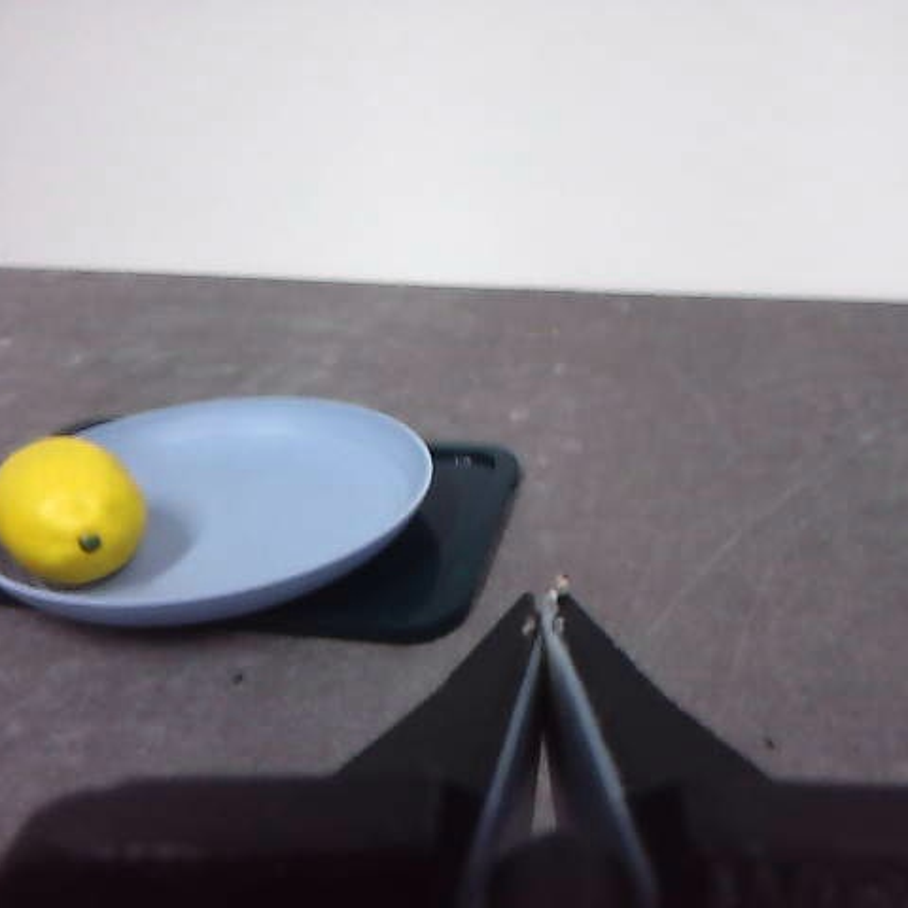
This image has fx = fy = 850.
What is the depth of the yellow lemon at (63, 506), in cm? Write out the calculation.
True size: about 6.5 cm
Edges: (11, 454), (122, 565)
Size in pixels = sqrt((122 - 11)^2 + (565 - 454)^2) = 157 px
Depth = focal length * true size / size in pixels = 850 * 6.5 / 157 = 35.2 cm
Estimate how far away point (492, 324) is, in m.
0.700
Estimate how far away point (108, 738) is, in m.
0.300
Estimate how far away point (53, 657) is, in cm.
33.7
